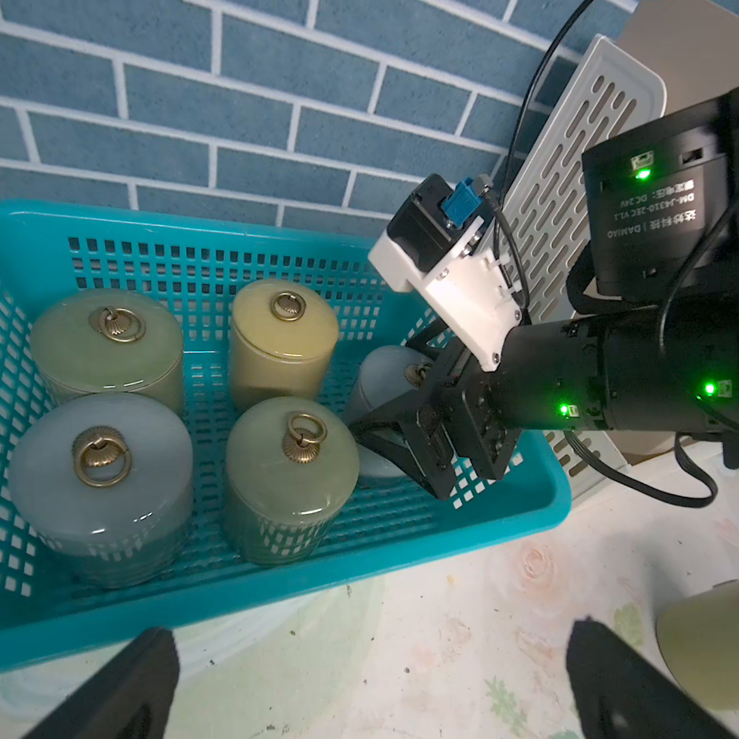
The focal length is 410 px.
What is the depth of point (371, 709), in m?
0.264
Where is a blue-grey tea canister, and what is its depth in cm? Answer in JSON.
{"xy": [381, 379], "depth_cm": 29.0}
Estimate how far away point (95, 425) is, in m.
0.210
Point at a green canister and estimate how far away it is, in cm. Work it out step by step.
Location: (291, 472)
Edges: (227, 479), (356, 483)
Size in pixels = sqrt((356 - 227)^2 + (483 - 479)^2) = 129 px
Physical size ≈ 7.4 cm
Depth = focal length * physical size / size in pixels = 410 * 7.4 / 129 = 23.5 cm
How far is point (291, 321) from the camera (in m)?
0.293
